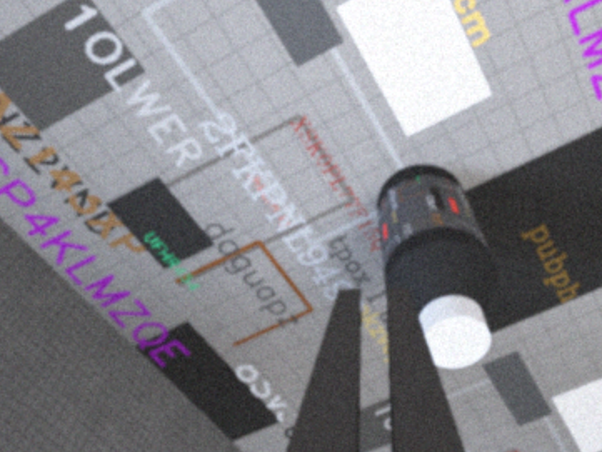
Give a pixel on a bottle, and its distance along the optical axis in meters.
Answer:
(437,261), 0.231 meters

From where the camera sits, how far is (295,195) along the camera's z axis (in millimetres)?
321

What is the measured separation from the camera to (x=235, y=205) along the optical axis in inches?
12.93

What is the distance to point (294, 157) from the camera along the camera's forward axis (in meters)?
0.305

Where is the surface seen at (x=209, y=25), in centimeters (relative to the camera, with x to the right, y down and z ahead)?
(-4.9, -11.0, 26.4)

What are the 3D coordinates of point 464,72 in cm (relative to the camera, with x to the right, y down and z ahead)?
(9.5, -8.9, 26.4)

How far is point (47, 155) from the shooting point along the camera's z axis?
1.046ft

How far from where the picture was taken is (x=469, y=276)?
0.229 meters

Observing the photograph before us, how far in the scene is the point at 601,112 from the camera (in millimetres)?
269

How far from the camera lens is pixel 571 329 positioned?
1.206ft

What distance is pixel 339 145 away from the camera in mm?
298
